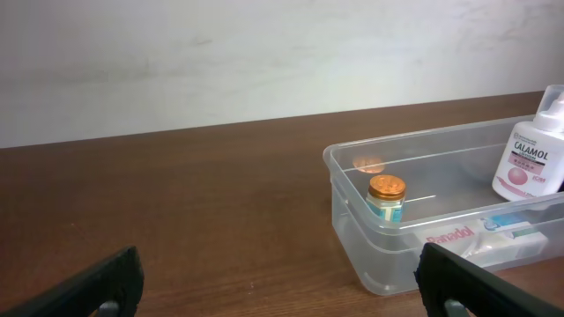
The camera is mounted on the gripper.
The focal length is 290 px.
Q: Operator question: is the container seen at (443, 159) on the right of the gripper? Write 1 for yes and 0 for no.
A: 1
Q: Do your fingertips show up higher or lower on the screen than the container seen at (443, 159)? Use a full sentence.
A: The fingertips are lower in the camera image.
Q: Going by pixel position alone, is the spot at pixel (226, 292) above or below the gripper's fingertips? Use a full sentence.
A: In the photo, the spot at pixel (226, 292) is below the gripper's fingertips.
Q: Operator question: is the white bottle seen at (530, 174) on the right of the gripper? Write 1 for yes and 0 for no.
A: 1
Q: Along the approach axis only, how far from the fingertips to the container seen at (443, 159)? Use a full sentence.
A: Along the gripper's pointing direction, the container seen at (443, 159) lies ahead of the fingertips by 248 mm.
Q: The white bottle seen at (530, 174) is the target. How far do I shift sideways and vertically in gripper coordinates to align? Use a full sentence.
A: To line the gripper up with the white bottle seen at (530, 174) in its own frame, it should move 291 mm right and 91 mm down.
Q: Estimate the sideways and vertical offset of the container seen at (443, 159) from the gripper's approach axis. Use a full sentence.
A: The in-plane displacement from the gripper axis to the container seen at (443, 159) amounts to 201 mm right and 85 mm down.
